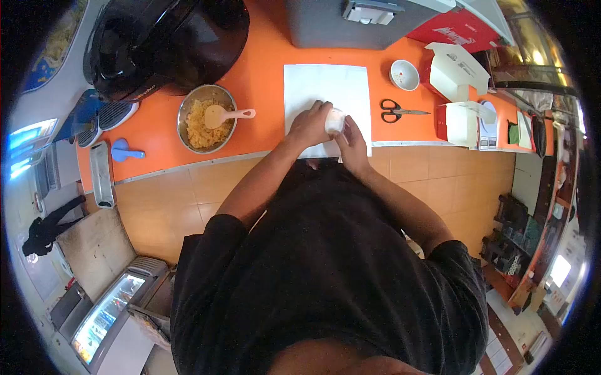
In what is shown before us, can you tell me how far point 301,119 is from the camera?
1.450 feet

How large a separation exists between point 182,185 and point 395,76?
156.1 cm

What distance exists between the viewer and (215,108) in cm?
47.5

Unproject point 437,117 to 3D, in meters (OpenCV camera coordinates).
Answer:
(0.474, -0.255, 0.494)

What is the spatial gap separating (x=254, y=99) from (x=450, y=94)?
2.087ft

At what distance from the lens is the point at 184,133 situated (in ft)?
1.543

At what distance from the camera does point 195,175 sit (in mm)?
1307

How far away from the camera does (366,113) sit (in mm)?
506

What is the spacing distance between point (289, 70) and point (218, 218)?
0.441m

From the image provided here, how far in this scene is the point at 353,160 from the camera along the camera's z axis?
1.387ft

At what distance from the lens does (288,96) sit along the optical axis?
499mm

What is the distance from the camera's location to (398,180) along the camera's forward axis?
1368mm

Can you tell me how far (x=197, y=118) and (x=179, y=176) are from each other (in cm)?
108.1

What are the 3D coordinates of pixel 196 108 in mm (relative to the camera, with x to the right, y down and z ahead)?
(-301, -246, 472)

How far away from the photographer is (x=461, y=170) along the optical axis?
1.277 metres

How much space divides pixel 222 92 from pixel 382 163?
1268mm

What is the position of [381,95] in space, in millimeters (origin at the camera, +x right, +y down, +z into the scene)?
(254, -295, 497)
